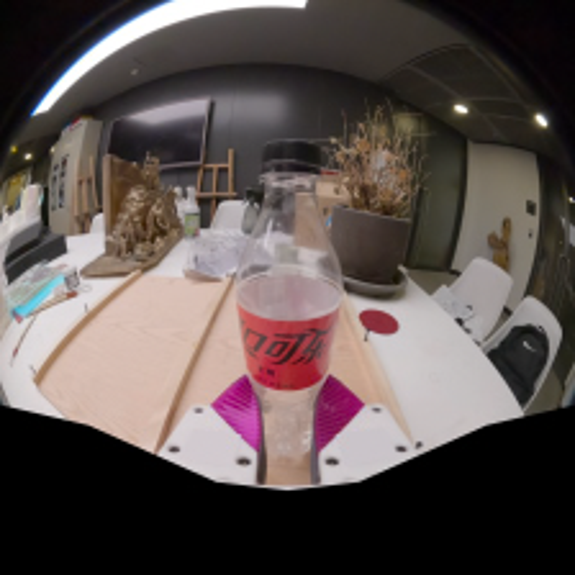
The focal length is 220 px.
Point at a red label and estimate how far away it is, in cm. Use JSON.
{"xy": [291, 355], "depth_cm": 9.5}
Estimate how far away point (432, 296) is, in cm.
117.6
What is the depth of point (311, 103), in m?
1.96
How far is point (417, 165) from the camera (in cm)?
254.7
